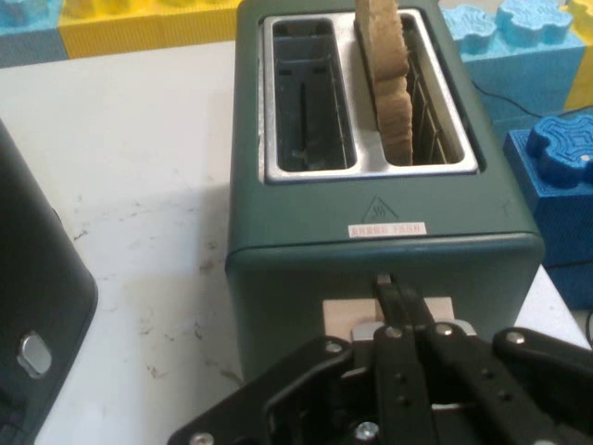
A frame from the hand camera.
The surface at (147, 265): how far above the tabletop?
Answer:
0 mm
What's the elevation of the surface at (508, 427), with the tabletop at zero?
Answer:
223 mm
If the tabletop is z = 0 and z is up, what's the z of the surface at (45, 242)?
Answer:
78 mm
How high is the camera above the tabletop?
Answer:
320 mm
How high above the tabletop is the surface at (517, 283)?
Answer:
132 mm
